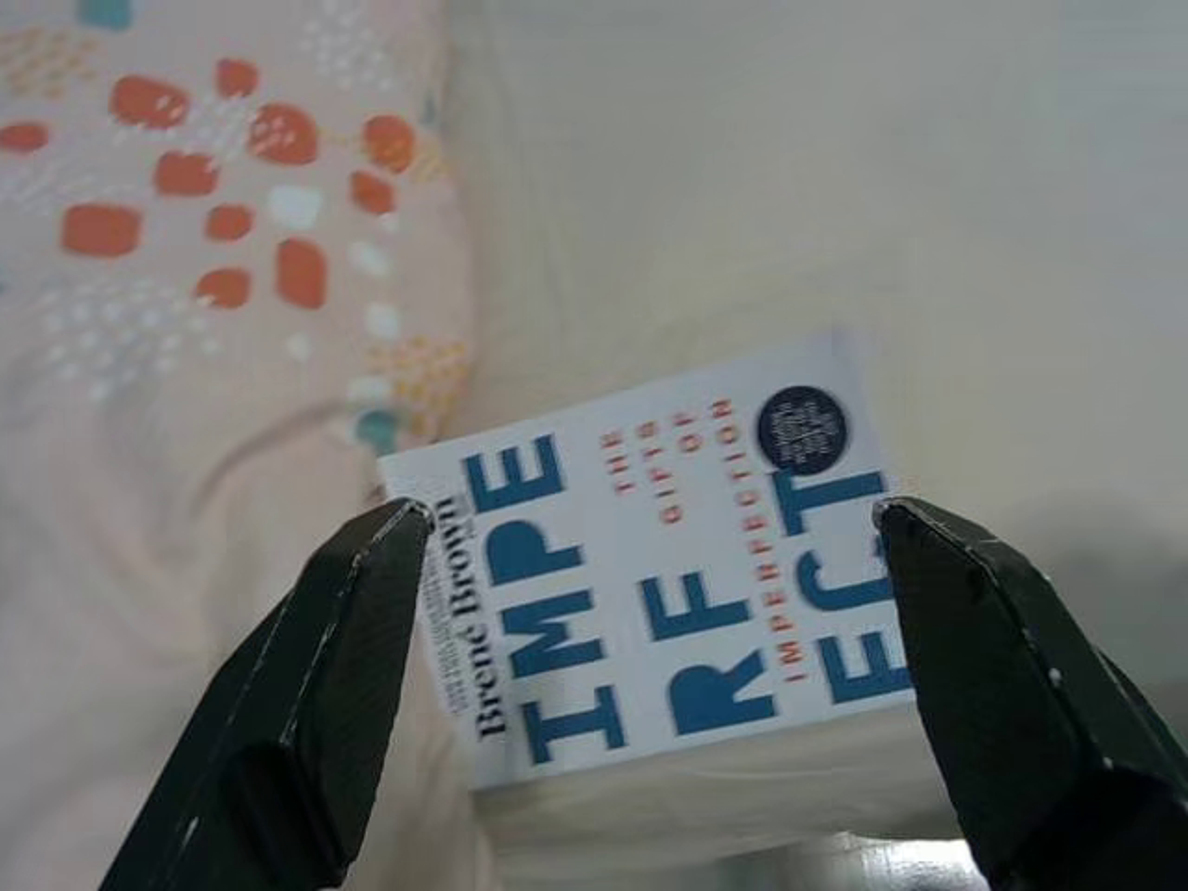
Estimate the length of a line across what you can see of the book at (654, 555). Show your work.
Actual span ≈ 14.5 cm
Edge pixels: (616, 395), (701, 745)
Apparent span = √((701 − 616)² + (745 − 395)²) = 360 px
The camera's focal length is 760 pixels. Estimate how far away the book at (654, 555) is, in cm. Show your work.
Distance = focal length × actual span ÷ apparent span = 760 × 14.5 ÷ 360 = 30.6 cm
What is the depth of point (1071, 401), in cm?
32.6
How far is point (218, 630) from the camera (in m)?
0.251
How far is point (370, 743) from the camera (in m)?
0.085
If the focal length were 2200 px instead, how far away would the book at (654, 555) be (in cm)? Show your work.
Distance = focal length × actual span ÷ apparent span = 2200 × 14.5 ÷ 360 = 88.6 cm
